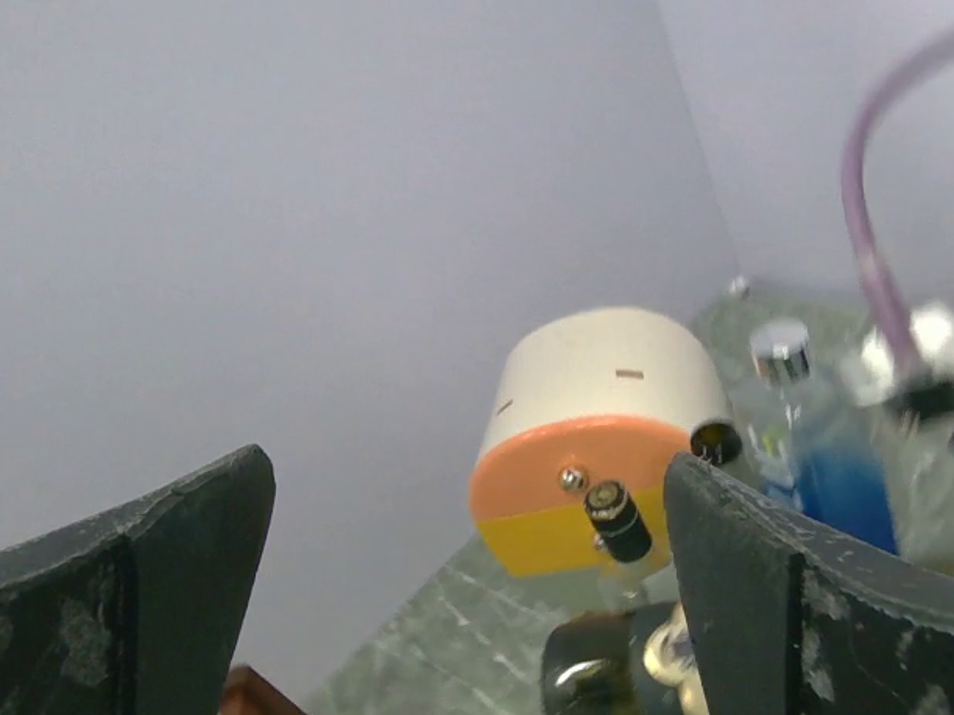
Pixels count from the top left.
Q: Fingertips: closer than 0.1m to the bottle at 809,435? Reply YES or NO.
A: NO
